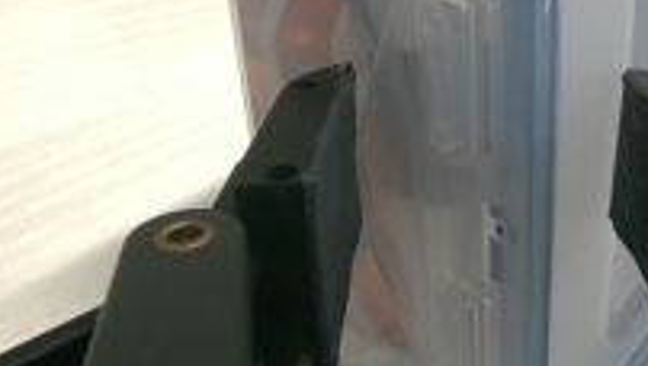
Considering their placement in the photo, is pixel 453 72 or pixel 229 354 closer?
pixel 229 354

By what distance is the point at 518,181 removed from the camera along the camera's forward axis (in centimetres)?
10.5

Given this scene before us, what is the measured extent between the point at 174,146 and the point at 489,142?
0.348m

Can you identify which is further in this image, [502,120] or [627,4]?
[627,4]

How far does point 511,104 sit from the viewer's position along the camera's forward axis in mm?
100

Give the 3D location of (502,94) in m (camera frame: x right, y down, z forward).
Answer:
(0.027, -0.013, 0.101)

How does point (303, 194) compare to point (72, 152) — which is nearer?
point (303, 194)

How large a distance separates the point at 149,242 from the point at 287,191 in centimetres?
1.6

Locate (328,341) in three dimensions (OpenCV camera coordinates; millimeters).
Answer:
(1, 20, 90)

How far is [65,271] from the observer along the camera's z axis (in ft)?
1.195

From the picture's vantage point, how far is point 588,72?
113mm

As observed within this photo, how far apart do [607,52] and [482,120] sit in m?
0.033

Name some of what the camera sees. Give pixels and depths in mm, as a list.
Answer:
- side latch (447,97): 111 mm

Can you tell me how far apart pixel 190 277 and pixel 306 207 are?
0.016 m

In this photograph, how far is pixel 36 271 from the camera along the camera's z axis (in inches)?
14.18

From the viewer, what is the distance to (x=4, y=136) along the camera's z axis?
0.408 metres

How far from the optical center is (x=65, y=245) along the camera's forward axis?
37.4 centimetres

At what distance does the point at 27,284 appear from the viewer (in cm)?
35.5
